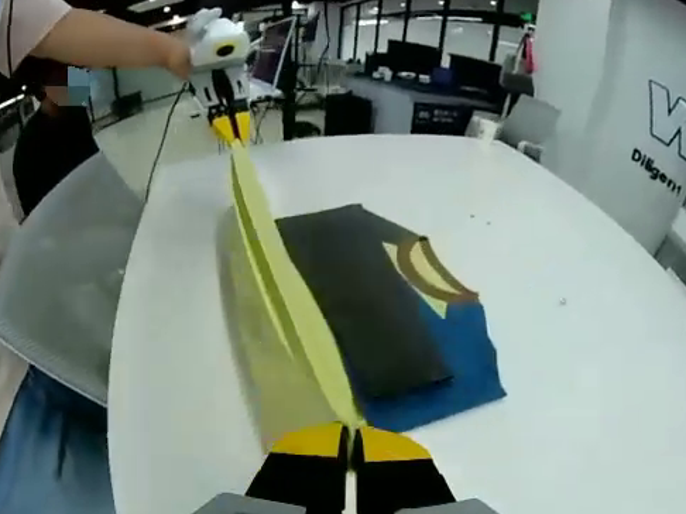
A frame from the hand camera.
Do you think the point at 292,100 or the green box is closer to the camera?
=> I don't see the green box anywhere in the frame.
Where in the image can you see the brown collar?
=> 431,274
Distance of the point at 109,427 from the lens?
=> About 195 mm.
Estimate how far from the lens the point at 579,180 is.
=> About 1837 mm.
